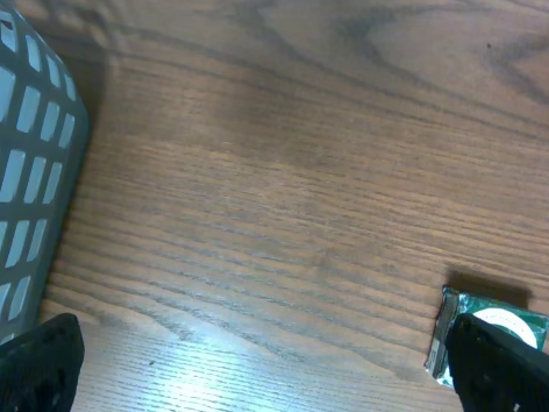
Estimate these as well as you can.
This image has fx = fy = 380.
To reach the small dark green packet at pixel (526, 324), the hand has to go right.
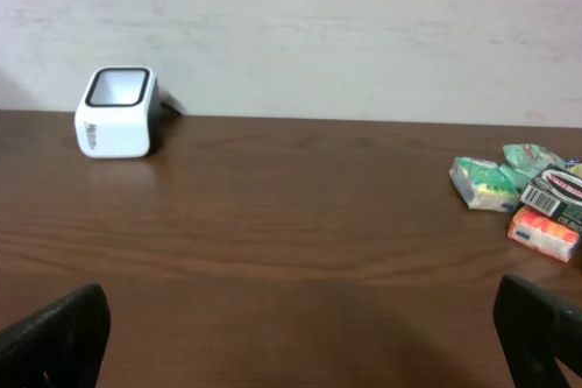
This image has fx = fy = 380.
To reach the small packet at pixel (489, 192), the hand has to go right.
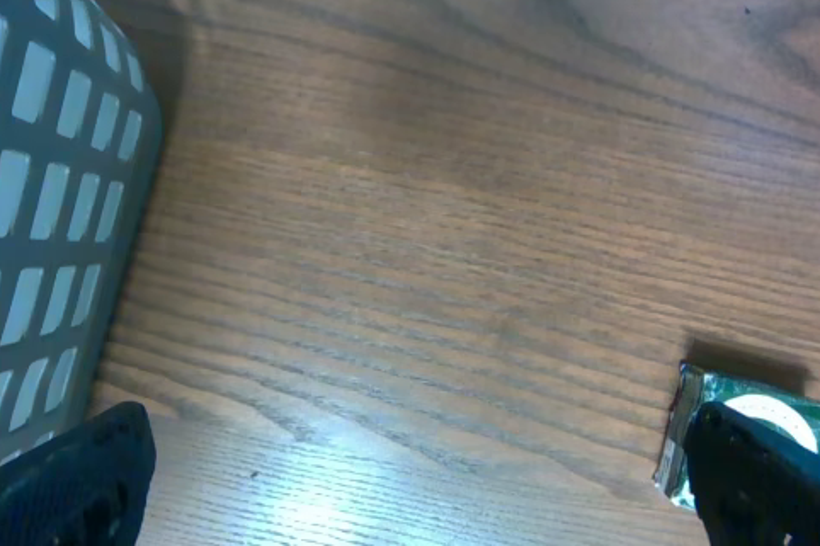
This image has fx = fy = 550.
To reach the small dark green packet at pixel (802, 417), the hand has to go right.
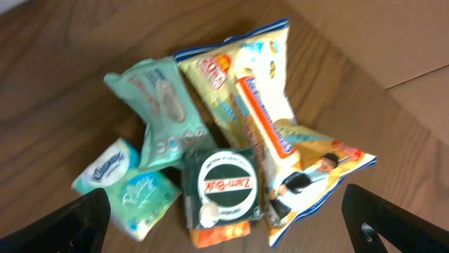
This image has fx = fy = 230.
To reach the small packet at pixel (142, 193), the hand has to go left.
